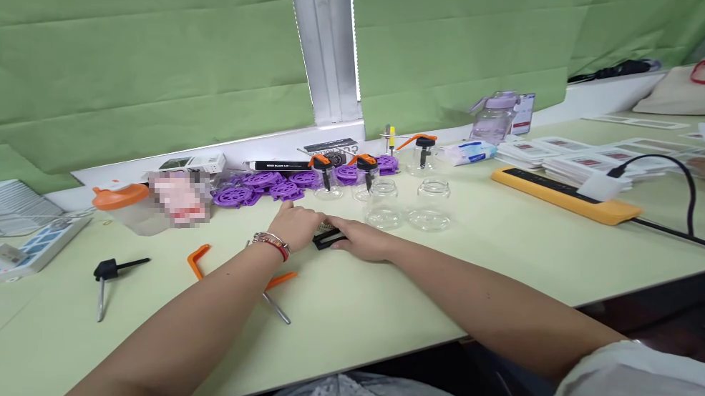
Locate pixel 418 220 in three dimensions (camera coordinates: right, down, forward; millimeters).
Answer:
(119, 55, 457)

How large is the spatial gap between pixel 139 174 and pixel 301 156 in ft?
1.374

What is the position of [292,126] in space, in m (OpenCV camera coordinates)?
(-0.175, -0.273, 0.624)

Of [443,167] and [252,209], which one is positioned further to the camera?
[443,167]

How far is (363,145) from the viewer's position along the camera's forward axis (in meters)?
0.714

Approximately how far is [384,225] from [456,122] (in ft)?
1.964

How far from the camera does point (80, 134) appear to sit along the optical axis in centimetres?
41.7

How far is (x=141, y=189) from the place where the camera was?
40.3cm

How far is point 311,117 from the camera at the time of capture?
0.622 meters

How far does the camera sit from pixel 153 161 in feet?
1.695

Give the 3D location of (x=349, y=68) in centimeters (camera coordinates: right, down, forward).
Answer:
(-0.9, -47.9, 61.0)

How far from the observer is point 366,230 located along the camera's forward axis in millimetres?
363

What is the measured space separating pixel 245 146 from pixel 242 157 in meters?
0.044

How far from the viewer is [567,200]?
18.69 inches

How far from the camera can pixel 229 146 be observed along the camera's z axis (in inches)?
23.60

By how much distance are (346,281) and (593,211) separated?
1.457 ft

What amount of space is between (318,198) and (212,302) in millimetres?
367

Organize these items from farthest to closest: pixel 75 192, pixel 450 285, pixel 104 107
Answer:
pixel 75 192 → pixel 104 107 → pixel 450 285

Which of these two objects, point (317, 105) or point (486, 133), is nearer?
point (317, 105)

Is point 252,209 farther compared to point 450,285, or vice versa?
point 252,209

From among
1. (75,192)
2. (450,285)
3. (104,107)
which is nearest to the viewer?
(450,285)

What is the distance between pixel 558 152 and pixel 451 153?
0.214m

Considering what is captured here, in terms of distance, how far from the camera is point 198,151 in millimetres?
569
